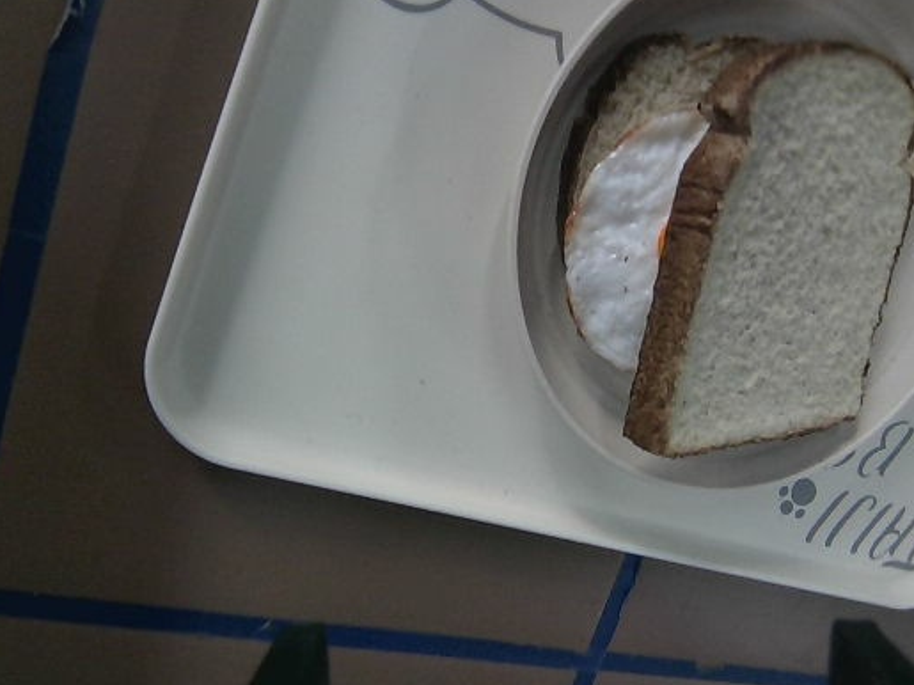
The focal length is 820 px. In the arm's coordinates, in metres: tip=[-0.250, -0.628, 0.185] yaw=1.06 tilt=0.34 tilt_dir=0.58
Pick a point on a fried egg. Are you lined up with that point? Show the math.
Fried egg: at (618, 219)
Spot straight below the gripper: (421, 407)
Gap right in the picture ≈ 0.058 m
Gap up in the picture ≈ 0.068 m
Picture right, in the arm's axes = (cos(yaw), sin(yaw)) = (cos(1.06), sin(1.06)) = (0.489, 0.872)
Picture up, in the arm's axes = (-sin(yaw), cos(yaw)) = (-0.872, 0.489)
Move = gap right × picture right + gap up × picture up = 0.058 × (0.489, 0.872) + 0.068 × (-0.872, 0.489) = (-0.031, 0.084) m
Target = tip + move = (-0.250, -0.628) + (-0.031, 0.084) = (-0.281, -0.544) m
Length of the move = √((-0.031)² + 0.084²) = 0.090 m
Lined up (within 0.02 m)? 0.090 ≥ 0.02, so no
